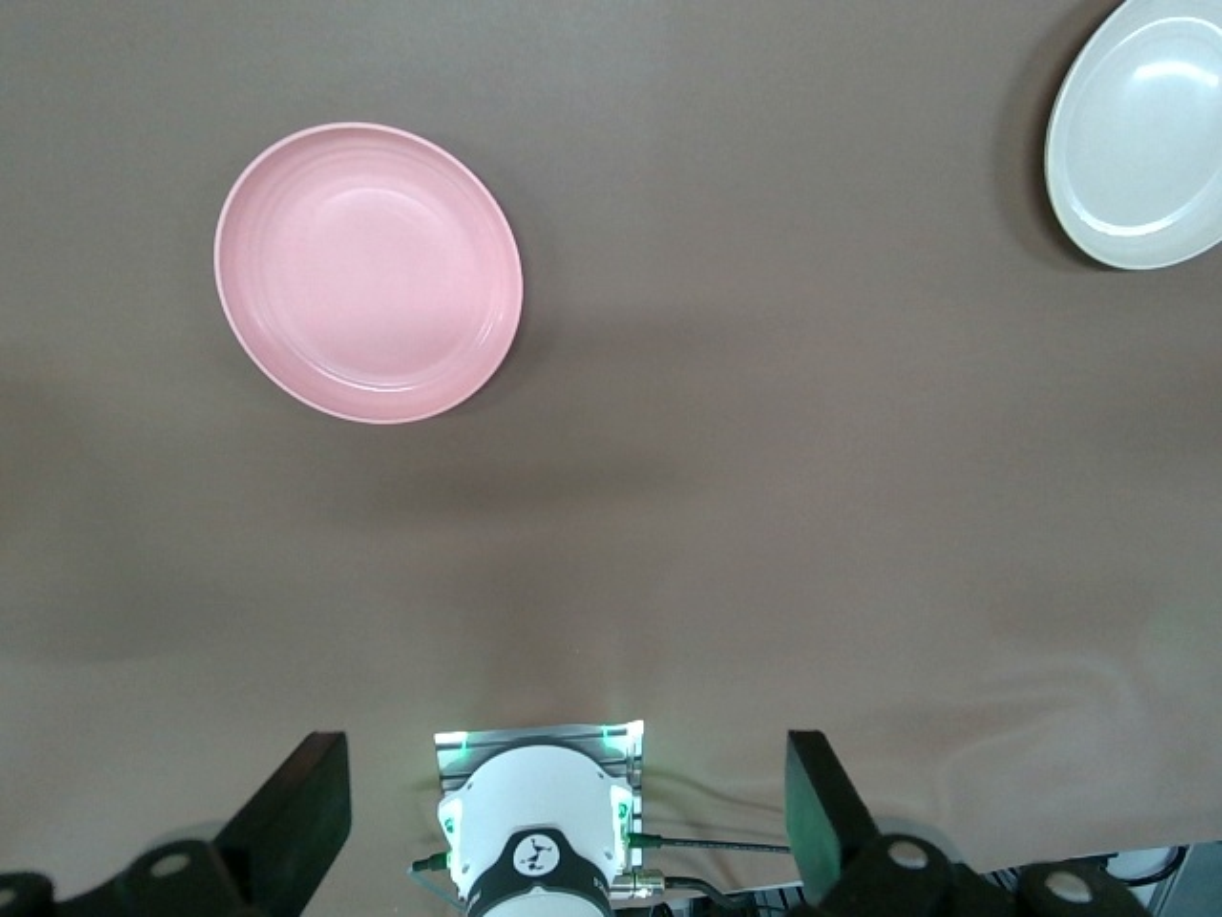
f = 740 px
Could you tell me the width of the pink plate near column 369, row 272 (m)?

0.200

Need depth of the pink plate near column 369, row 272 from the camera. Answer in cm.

51.0

